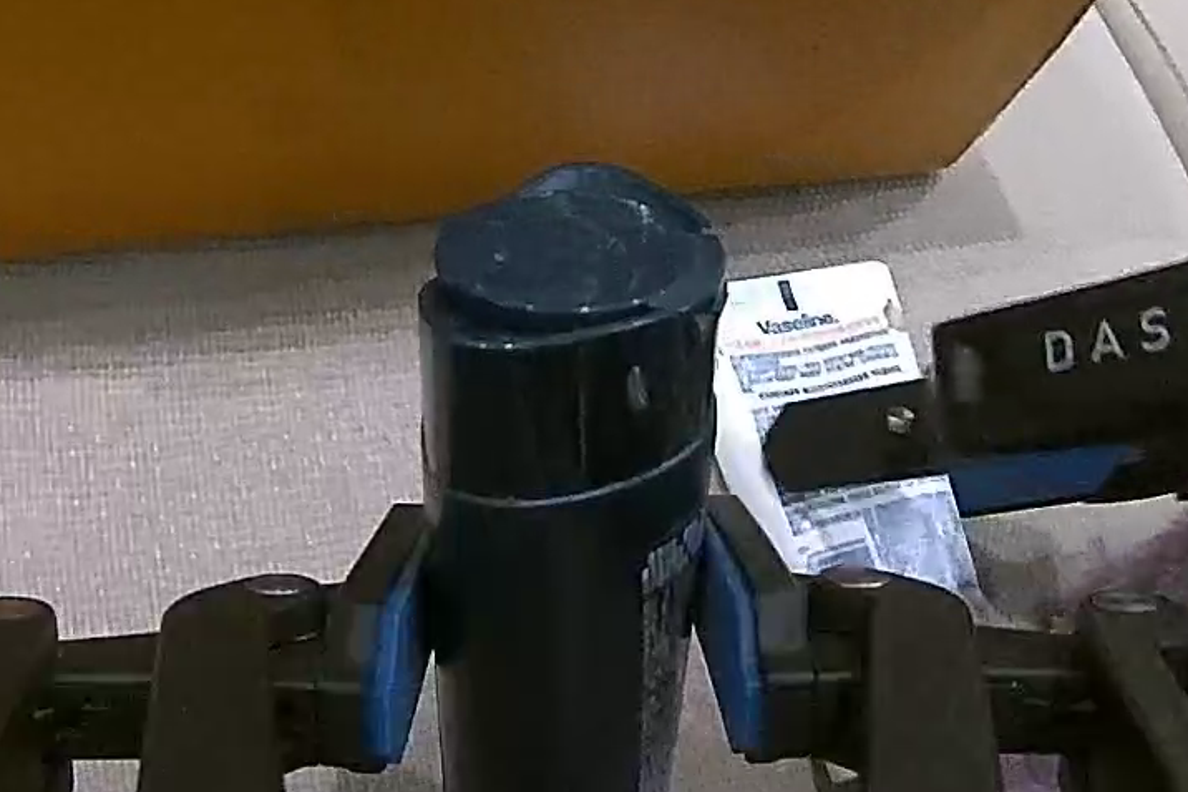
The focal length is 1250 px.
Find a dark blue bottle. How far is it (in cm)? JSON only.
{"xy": [568, 314], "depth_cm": 10.7}
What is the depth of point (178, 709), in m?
0.081
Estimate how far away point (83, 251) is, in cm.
22.6
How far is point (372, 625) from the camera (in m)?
0.104
